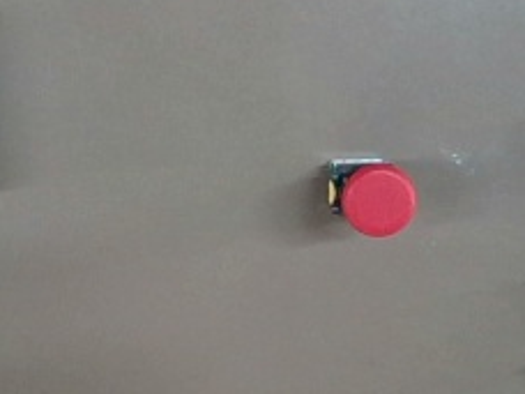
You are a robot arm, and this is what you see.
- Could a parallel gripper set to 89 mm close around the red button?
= yes
